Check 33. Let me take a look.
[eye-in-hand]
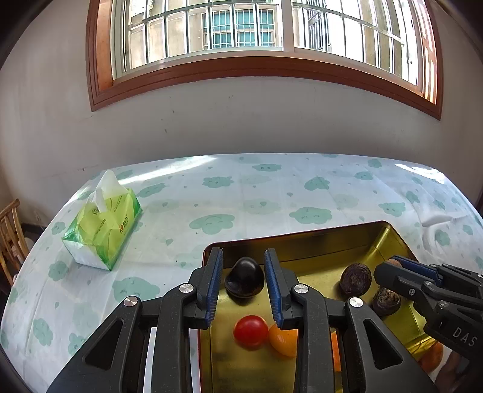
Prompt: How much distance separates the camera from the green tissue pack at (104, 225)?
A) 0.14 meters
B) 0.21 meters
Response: B)

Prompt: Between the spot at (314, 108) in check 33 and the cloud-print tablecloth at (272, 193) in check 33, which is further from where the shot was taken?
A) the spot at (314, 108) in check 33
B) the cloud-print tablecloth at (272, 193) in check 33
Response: A)

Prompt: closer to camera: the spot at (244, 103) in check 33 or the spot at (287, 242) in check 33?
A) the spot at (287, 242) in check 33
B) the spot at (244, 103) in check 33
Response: A)

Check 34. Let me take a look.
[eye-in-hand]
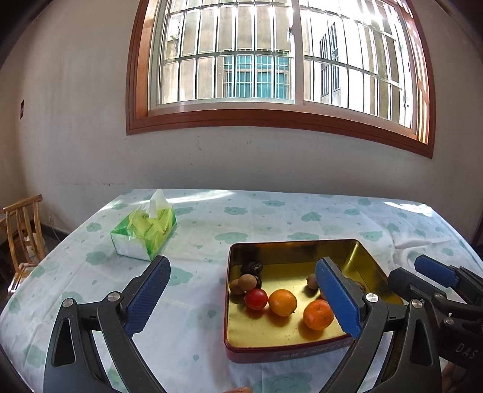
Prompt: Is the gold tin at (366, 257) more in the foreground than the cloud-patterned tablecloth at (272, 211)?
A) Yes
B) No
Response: A)

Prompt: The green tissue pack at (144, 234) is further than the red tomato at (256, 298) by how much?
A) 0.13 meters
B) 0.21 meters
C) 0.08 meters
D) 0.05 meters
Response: C)

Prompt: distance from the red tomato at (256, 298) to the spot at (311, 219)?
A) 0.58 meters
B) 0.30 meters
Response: B)

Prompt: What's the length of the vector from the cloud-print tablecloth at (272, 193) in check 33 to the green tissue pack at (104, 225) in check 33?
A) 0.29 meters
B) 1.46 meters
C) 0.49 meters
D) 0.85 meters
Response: A)

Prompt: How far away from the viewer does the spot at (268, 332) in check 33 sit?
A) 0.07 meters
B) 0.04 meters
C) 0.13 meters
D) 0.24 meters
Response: C)

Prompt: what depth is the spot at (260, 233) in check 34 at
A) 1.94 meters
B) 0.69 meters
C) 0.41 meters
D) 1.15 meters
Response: C)

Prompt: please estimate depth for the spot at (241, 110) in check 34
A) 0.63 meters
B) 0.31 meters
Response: A)

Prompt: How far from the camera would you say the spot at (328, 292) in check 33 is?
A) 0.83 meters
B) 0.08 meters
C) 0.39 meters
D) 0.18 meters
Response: D)

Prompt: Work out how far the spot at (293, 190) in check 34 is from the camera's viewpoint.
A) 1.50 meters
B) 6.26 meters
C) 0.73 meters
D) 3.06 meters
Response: C)

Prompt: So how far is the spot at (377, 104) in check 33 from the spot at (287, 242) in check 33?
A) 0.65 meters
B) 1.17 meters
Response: A)

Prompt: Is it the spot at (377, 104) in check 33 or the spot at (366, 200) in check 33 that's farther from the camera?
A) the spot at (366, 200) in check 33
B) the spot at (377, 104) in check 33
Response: B)

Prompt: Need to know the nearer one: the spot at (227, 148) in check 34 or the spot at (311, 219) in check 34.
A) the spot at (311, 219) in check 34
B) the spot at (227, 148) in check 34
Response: A)

